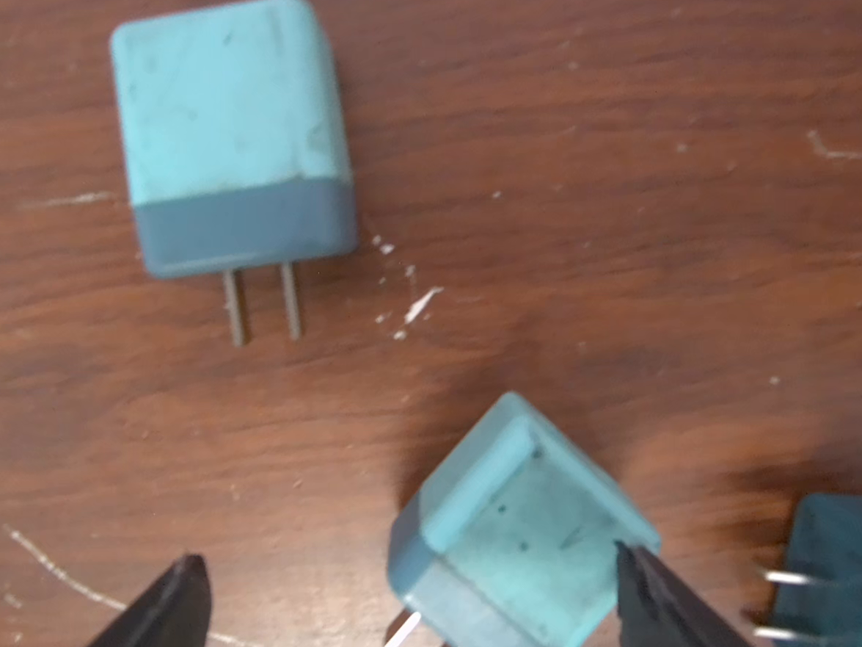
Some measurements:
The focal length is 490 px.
**I need the approach-axis distance from the fingertips to the turquoise cube-shaped plastic plug. Answer in inches.**
0.3

**Give the horizontal offset in the image from the fingertips to the turquoise cube-shaped plastic plug. Answer in inches. Positive means right.**
+0.9

